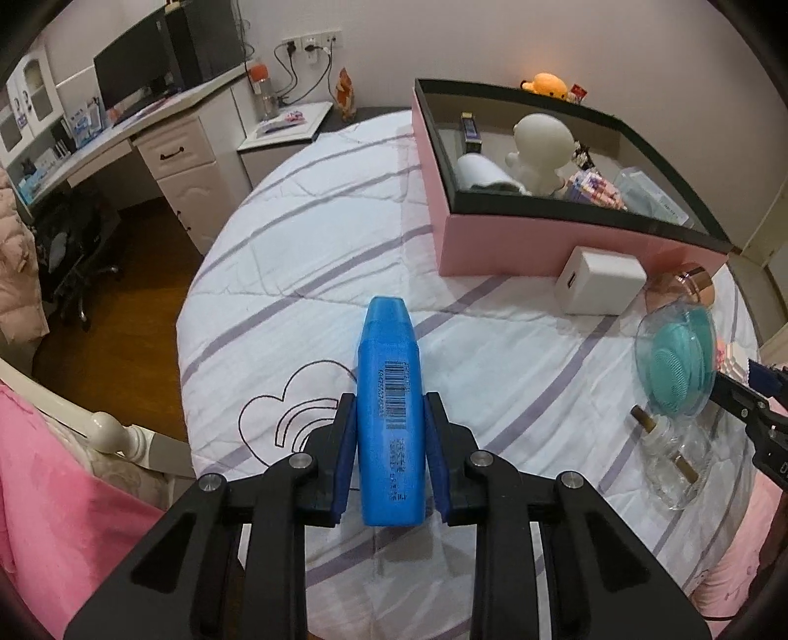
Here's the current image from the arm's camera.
[request] The white figurine at (542, 139) is how far from the blue translucent bottle at (389, 405)?
[reply] It's about 20 centimetres.
[request] Ranking the blue translucent bottle and the pink box by distance from the camera, which comes out farther?
[reply] Looks like the pink box.
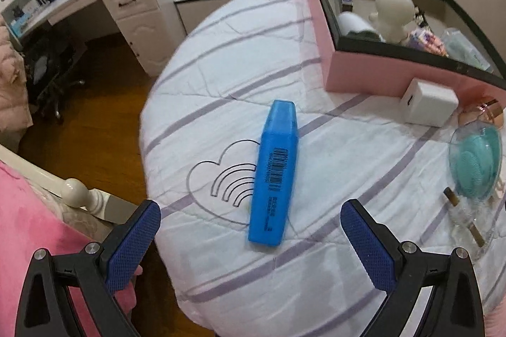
[request] The pink box at (358, 65) is how far from the blue highlighter at (280, 136)?
[reply] It's about 9 centimetres.
